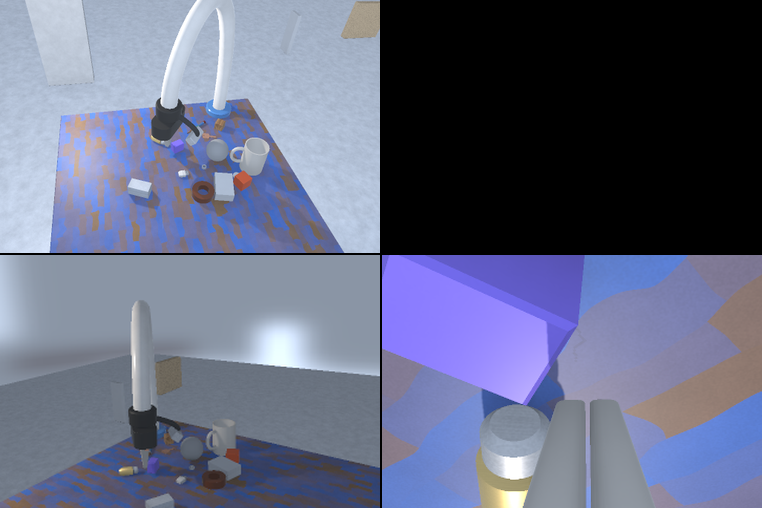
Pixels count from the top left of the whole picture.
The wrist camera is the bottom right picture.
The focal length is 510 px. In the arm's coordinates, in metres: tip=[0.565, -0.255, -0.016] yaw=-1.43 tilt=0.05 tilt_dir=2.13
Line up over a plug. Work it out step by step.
Plug: pixel (507, 466)
Where the gripper would land: (591, 341)
Error right in the image ≈ -0.021 m
Error up in the image ≈ -0.024 m
Image right, in the arm's axes = (cos(yaw), sin(yaw)) = (cos(-1.43), sin(-1.43)) = (0.140, -0.990)
Image up, in the arm's axes = (-sin(yaw), cos(yaw)) = (0.990, 0.140)
Move = error right × image right + error up × image up = -0.021 × (0.140, -0.990) + (-0.024) × (0.990, 0.140) = (-0.027, 0.017) m
Goal = tip + move = (0.565, -0.255) + (-0.027, 0.017) = (0.538, -0.238) m
Length of the move = √((-0.027)² + 0.017²) = 0.032 m
Already lined up (within 0.02 m)? 0.032 ≥ 0.02, so no
